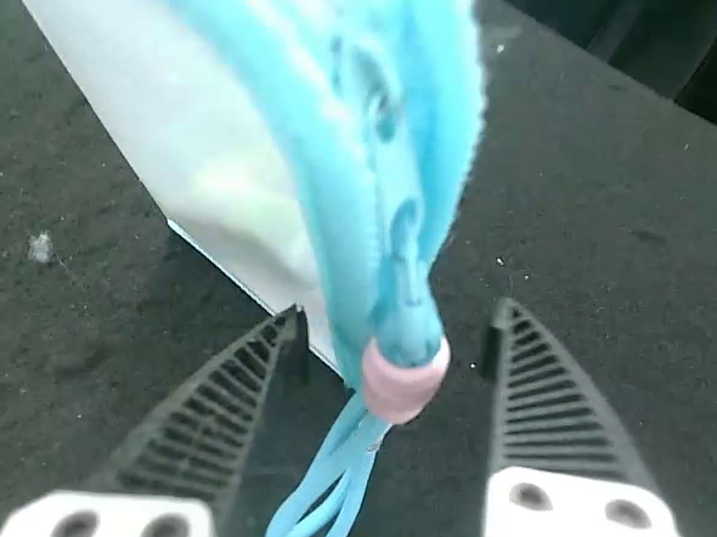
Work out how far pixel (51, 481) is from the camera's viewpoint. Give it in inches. Approximately 8 inches
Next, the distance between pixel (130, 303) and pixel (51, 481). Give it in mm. Approximately 75 millimeters
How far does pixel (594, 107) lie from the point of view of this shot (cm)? Approximately 36 centimeters
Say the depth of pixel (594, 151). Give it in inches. Approximately 13 inches
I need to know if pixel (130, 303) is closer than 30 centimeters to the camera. Yes
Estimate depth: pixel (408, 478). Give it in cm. Approximately 22 centimeters
